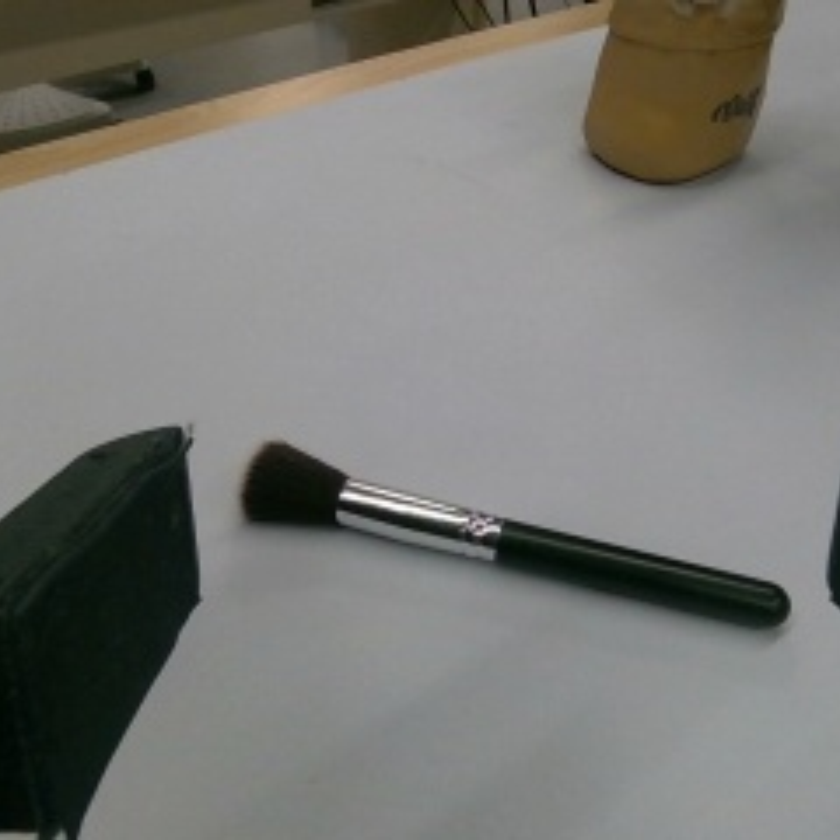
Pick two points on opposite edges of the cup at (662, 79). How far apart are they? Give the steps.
Real span ≈ 7.6 cm
Edges: (596, 64), (760, 102)
Span in the image = √((760 − 596)² + (102 − 64)²) = 168 px
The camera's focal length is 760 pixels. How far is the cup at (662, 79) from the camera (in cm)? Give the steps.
Distance = focal length × real span / span in the image = 760 × 7.6 / 168 = 34.4 cm
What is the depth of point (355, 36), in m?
2.05
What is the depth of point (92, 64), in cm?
130.1
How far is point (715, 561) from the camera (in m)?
0.20
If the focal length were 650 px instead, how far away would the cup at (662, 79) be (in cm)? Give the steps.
Distance = focal length × real span / span in the image = 650 × 7.6 / 168 = 29.4 cm
